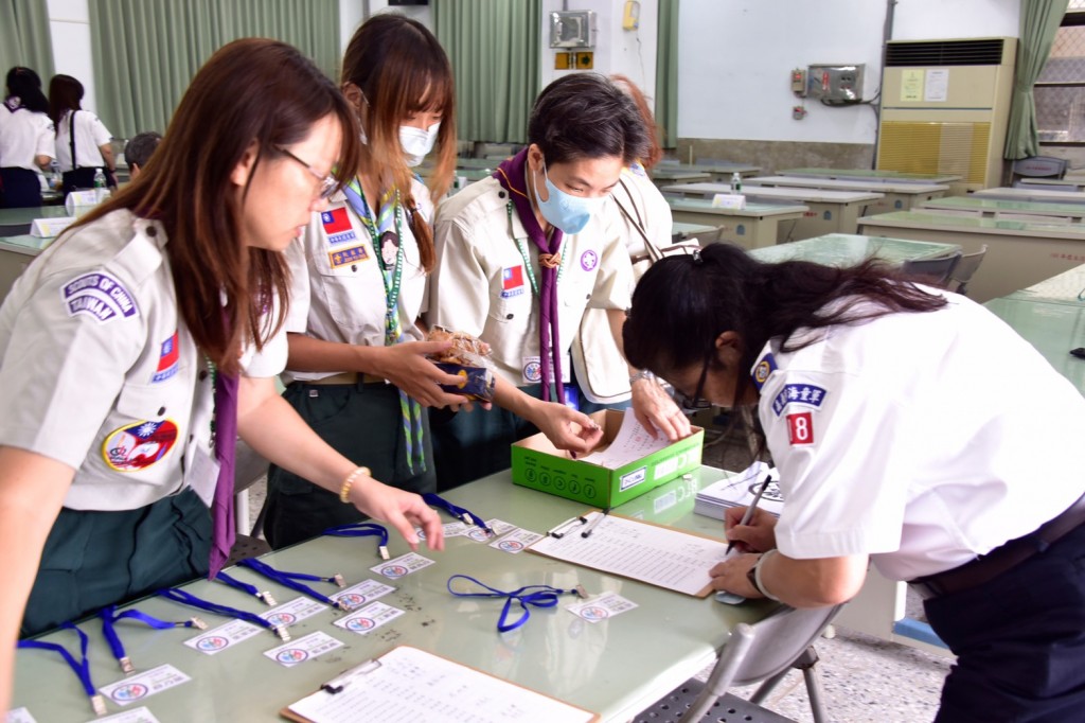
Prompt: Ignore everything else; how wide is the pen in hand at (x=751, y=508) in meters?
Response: 0.01 m

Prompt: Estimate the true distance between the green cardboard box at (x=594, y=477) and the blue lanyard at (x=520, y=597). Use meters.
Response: 0.34 m

